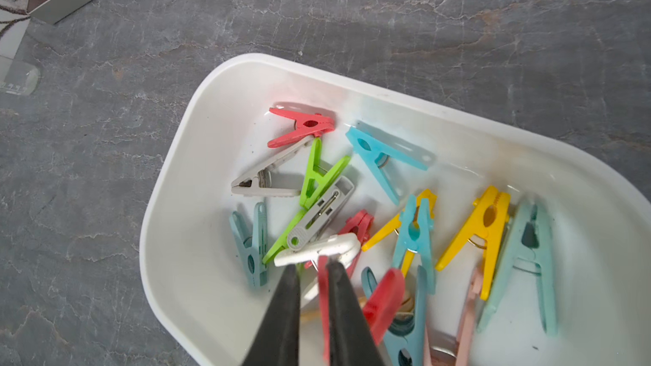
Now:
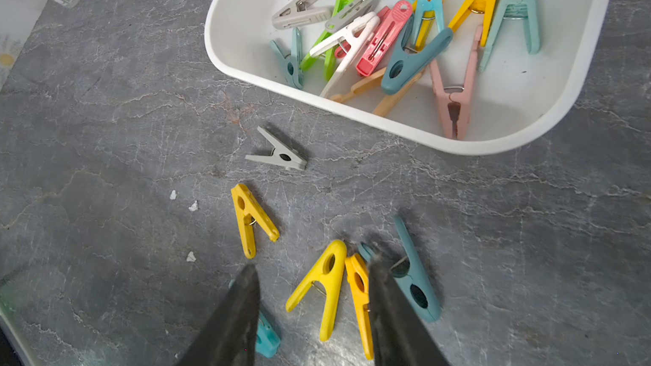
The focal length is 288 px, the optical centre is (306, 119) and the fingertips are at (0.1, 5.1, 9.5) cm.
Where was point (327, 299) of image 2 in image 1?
out of view
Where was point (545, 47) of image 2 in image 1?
[563, 326]
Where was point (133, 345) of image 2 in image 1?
out of view
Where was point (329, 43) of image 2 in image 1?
[294, 263]
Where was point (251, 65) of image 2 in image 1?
[207, 244]
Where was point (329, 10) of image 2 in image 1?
[296, 191]
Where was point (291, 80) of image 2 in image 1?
[251, 280]
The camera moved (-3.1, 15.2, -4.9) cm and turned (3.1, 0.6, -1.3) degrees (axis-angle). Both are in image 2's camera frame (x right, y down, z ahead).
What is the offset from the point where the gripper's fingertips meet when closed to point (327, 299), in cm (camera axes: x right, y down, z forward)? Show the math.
In image 1: out of view, so can't triangulate
Depth ≈ 19.4 cm
Right of the camera ≈ 1.4 cm
Down from the camera ≈ 11.3 cm
Offset = (right, down, depth) − fingertips = (1.4, 11.3, 19.4) − (0.1, 5.1, 9.5) = (1.3, 6.2, 9.9) cm
Between the fingers? no
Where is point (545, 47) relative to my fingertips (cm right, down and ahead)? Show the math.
In image 1: (563, 326)
Lens distortion: small
With the camera's turn undone = (563, 326) rotated by (-3.1, -0.6, 1.3) degrees = (563, 355)
Disparity in y = 355 − 47 = 308 px
Pixels from centre = 355 − 119 = 236 px
Depth = (focal length × move down − pixels from centre × move ahead) ÷ disparity = (288 × 15.2 − 236 × (-4.9)) ÷ 308 = (4377.6 − (-1156.4)) ÷ 308 = 5534 ÷ 308 = 18.0 cm
Right of the camera ≈ 14.9 cm
Down from the camera ≈ -4.2 cm
Offset = (right, down, depth) − fingertips = (14.9, -4.2, 18.0) − (0.1, 5.1, 9.5) = (14.8, -9.3, 8.5) cm
Between the fingers? no
